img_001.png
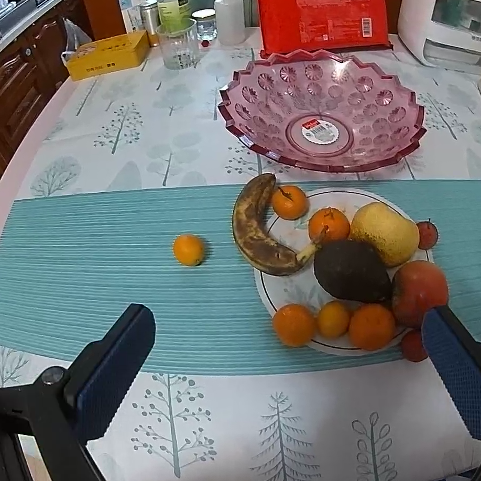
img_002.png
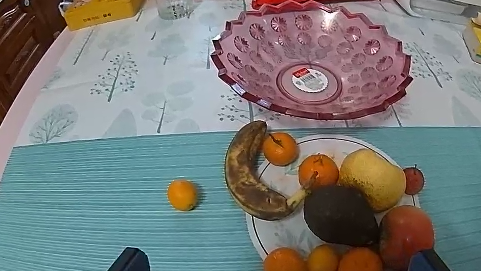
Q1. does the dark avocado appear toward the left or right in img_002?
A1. right

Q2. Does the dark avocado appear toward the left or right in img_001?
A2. right

